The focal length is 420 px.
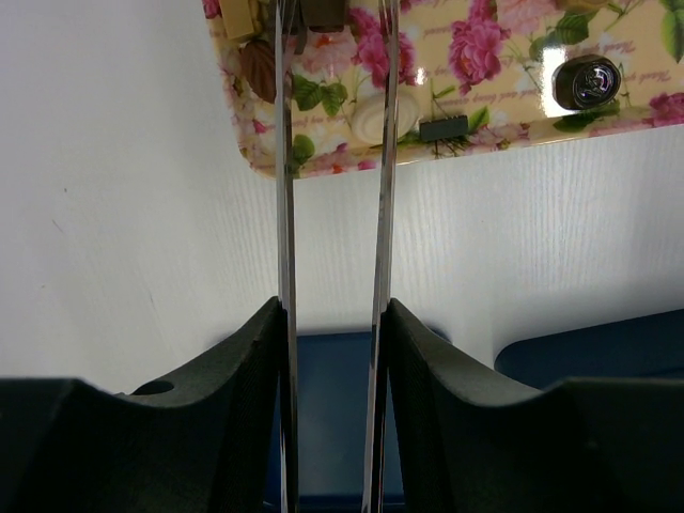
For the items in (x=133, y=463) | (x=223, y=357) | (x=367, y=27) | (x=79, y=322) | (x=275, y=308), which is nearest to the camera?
(x=133, y=463)

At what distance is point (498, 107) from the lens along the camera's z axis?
232 millimetres

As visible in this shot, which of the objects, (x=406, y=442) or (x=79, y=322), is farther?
(x=79, y=322)

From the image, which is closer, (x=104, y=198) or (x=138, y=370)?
(x=104, y=198)

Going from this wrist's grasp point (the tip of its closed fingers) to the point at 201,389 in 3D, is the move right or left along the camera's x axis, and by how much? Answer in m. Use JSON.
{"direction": "left", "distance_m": 0.021}

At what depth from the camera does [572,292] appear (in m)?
0.274

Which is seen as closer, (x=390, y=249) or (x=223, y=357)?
(x=223, y=357)

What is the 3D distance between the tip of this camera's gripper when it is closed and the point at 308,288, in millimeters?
143

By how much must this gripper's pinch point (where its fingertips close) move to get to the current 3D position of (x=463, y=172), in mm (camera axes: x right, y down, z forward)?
(75, -70, 101)

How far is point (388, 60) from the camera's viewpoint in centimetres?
22.7

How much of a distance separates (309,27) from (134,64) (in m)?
0.109

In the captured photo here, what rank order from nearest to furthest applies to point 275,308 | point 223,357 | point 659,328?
point 223,357, point 275,308, point 659,328

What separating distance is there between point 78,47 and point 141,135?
5.7cm

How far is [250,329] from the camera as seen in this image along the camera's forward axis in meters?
0.111

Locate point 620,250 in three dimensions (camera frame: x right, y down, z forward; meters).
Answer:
(0.174, -0.005, 0.260)

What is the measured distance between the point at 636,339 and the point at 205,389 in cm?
28.2

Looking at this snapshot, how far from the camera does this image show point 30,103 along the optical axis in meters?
0.258

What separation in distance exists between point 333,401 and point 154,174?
21.0 cm

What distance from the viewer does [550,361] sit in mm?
266

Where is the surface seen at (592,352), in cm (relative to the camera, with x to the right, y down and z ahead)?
(15.7, 5.9, 26.2)

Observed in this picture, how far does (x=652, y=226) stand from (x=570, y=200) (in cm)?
5.4

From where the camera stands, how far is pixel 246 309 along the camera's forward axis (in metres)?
0.302

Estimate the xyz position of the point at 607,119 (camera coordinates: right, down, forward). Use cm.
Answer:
(14.3, -7.6, 22.5)

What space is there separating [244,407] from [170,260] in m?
0.241

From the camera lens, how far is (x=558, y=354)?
270 millimetres

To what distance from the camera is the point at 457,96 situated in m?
0.232

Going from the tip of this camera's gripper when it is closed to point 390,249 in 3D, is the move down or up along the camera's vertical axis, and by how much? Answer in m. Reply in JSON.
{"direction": "up", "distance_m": 0.024}
